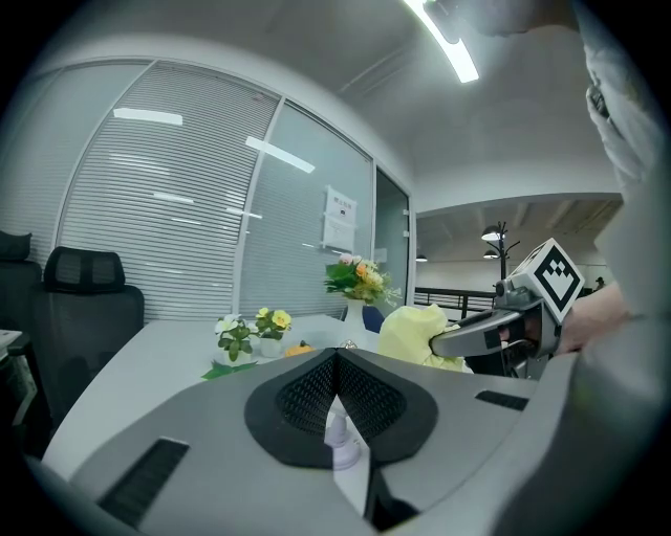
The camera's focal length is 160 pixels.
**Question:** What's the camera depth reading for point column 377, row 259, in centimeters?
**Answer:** 236.6 centimetres.

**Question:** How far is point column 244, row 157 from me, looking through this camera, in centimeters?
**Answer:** 76.0 centimetres.

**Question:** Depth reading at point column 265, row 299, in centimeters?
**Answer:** 87.8 centimetres.

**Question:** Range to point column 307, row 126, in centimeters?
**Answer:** 104.5 centimetres.

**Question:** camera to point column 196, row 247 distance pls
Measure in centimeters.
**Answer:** 62.9 centimetres.

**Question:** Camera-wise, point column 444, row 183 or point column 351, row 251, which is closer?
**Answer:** Point column 351, row 251.

